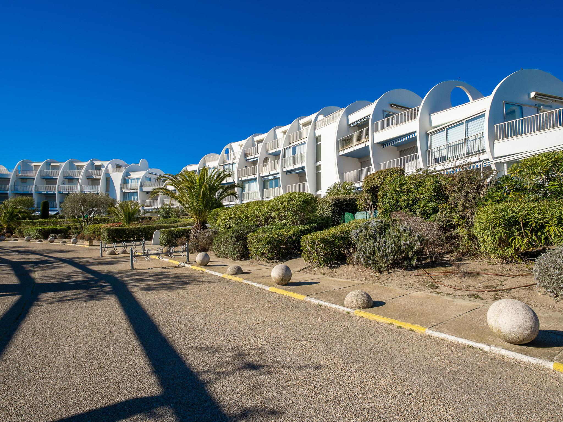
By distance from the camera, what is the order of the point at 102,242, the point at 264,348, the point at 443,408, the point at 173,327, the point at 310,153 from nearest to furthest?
the point at 443,408
the point at 264,348
the point at 173,327
the point at 102,242
the point at 310,153

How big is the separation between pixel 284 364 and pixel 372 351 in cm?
107

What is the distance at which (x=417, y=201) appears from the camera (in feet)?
32.0

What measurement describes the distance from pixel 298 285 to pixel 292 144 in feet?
88.7

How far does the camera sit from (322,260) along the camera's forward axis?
8648 millimetres

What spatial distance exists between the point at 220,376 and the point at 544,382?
311 centimetres

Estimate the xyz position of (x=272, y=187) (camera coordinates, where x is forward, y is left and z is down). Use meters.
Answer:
(35.25, 1.02, -2.67)

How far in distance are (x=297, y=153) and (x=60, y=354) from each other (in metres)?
30.0

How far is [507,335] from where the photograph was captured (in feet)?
11.6

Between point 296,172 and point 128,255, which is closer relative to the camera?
point 128,255

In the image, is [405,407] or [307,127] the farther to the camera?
[307,127]

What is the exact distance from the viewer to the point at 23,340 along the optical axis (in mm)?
4188

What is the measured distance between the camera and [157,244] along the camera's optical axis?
59.9 feet

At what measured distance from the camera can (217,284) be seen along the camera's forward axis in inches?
303

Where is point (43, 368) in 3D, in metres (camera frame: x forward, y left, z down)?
(3.41, 2.62, 1.73)

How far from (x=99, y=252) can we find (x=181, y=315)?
13.4 m

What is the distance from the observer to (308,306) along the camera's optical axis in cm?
557

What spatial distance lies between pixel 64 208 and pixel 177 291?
41556 mm

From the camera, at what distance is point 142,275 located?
9.16 metres

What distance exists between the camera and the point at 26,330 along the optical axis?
15.0 feet

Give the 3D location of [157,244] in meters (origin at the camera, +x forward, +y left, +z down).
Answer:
(18.28, 7.34, 1.99)

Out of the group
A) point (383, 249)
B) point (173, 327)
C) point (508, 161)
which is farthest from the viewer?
point (508, 161)

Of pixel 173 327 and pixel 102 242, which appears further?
pixel 102 242
